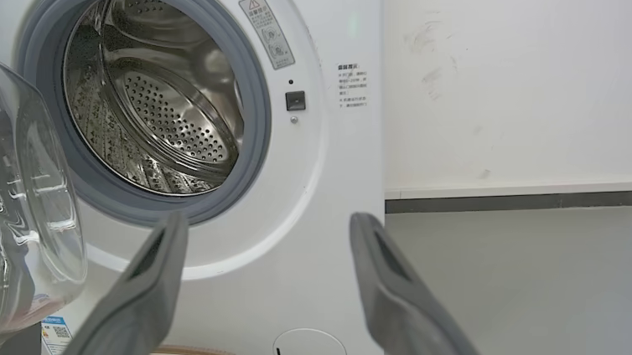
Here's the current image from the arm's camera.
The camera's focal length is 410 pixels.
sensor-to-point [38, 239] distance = 0.33 m
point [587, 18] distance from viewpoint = 0.97 m
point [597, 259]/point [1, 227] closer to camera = point [1, 227]
